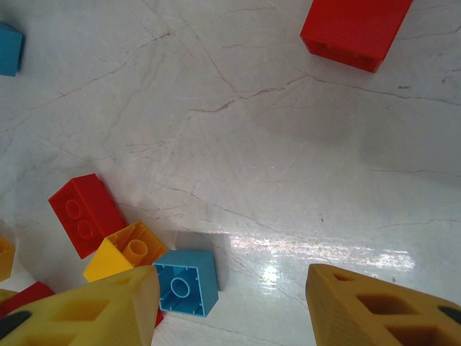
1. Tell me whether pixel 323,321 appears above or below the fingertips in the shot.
below
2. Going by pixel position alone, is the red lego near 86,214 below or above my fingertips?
above
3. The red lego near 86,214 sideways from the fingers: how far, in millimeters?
96 mm to the left
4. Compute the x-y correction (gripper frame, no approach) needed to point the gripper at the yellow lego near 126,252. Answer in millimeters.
64 mm to the left, 48 mm down
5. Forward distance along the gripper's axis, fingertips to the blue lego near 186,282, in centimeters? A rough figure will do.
5 cm
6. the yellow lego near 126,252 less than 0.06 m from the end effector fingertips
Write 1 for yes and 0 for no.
0
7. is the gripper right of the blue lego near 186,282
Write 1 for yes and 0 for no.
1
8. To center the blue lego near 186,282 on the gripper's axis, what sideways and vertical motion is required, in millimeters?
25 mm to the left, 56 mm down
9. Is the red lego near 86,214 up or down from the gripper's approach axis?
down
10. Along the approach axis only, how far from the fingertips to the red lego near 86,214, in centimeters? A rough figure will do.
9 cm
